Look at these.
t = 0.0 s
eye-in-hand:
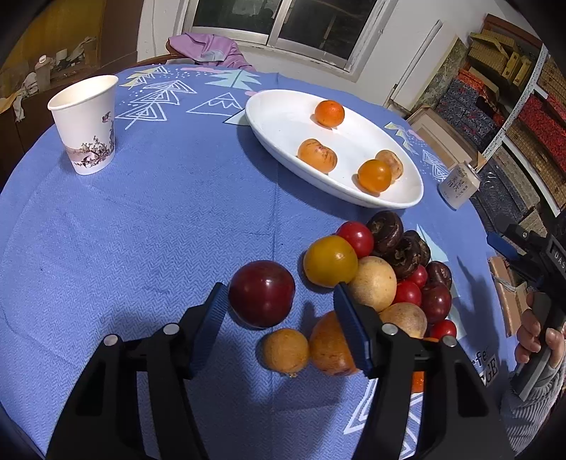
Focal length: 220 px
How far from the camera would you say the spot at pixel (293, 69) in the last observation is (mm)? Roughly 1046 mm
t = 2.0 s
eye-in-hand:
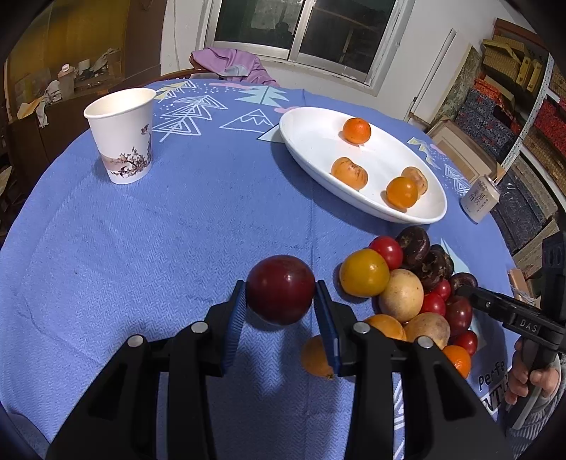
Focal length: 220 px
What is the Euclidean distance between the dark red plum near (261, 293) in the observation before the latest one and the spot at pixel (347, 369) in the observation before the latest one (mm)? Roughly 66 mm
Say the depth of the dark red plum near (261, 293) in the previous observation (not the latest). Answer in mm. Roughly 107 mm
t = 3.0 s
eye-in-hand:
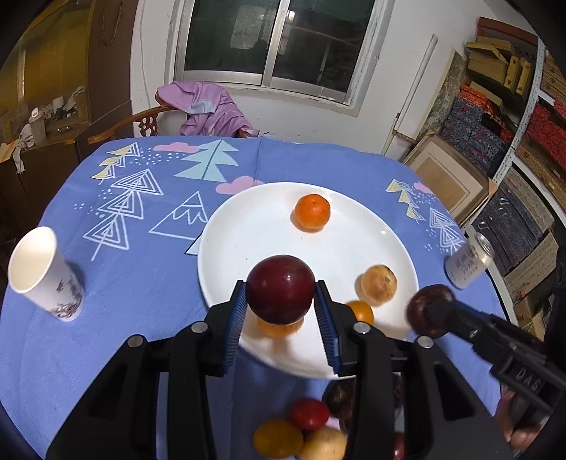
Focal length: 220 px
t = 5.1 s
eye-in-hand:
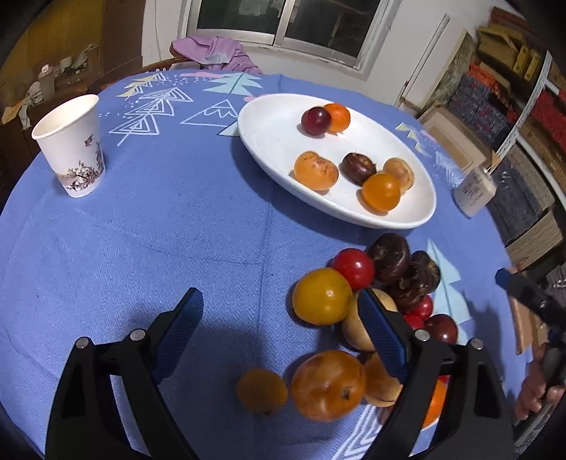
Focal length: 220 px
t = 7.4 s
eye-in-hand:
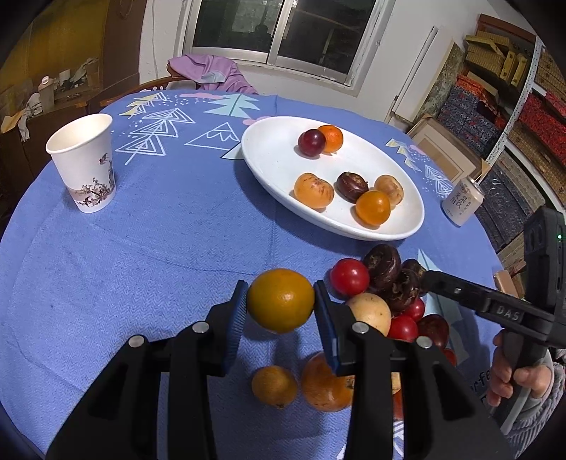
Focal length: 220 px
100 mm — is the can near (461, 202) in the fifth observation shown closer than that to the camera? No
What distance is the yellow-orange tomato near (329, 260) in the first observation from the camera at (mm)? Roughly 137 mm
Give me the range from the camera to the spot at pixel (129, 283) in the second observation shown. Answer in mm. Roughly 125 mm
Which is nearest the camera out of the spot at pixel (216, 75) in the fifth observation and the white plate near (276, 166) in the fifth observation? The white plate near (276, 166) in the fifth observation
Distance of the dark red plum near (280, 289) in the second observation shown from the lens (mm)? Roughly 104 mm
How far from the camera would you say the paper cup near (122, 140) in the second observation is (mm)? Roughly 141 mm
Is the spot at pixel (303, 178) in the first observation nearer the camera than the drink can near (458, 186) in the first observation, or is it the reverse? The spot at pixel (303, 178) in the first observation
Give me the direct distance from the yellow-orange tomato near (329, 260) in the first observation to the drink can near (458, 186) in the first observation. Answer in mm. Roughly 369 mm
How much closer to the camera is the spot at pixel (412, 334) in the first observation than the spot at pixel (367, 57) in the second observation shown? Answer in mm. 898 mm
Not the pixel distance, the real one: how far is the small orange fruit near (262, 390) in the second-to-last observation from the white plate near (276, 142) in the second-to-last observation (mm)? Roughly 241 mm
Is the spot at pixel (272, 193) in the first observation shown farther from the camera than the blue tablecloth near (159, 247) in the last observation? Yes
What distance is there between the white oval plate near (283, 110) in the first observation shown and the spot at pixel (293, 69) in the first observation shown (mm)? Roughly 1113 mm
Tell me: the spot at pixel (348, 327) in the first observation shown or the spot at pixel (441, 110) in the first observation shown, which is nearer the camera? The spot at pixel (348, 327) in the first observation shown
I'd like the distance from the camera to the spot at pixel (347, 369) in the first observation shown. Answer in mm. Roughly 100 mm
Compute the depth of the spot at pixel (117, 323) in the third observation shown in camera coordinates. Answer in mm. Roughly 160 mm
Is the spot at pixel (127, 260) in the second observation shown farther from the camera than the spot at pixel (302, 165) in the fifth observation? No
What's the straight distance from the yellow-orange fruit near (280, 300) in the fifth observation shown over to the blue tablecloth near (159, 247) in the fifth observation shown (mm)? Roughly 120 mm
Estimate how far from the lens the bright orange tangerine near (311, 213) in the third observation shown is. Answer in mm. Roughly 270 mm
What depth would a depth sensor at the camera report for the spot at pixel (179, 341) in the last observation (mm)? Roughly 68 mm
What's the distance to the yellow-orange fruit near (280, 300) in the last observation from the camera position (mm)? Roughly 103 mm
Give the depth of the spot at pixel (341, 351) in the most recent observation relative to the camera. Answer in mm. Roughly 69 mm
